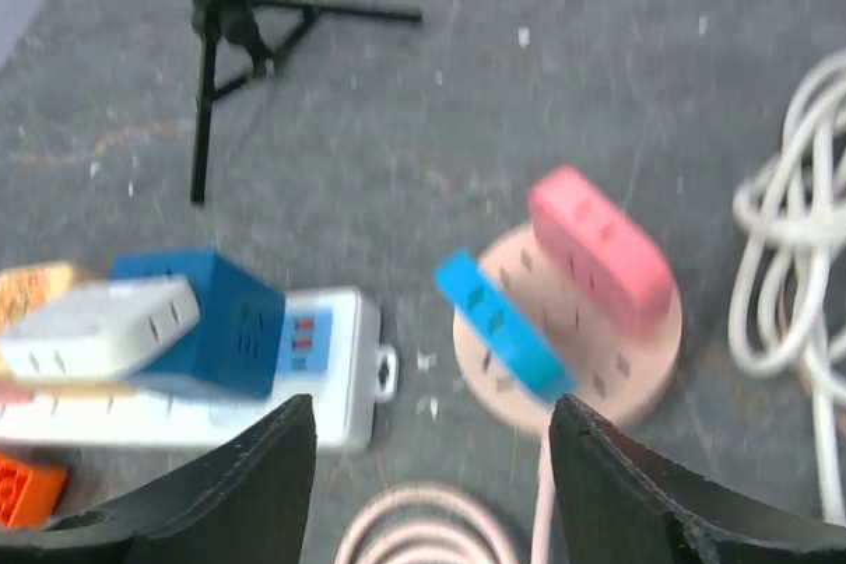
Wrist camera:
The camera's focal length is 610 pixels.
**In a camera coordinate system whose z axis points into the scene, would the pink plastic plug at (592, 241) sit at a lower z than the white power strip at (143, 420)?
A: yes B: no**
A

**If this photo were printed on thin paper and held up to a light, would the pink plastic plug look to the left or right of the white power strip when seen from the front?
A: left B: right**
B

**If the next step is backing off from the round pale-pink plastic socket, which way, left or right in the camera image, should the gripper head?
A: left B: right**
A

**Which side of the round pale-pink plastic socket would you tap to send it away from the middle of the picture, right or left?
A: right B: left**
B

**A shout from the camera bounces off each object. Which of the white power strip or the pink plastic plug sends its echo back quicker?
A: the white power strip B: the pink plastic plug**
B

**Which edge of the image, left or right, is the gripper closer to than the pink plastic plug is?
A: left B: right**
A

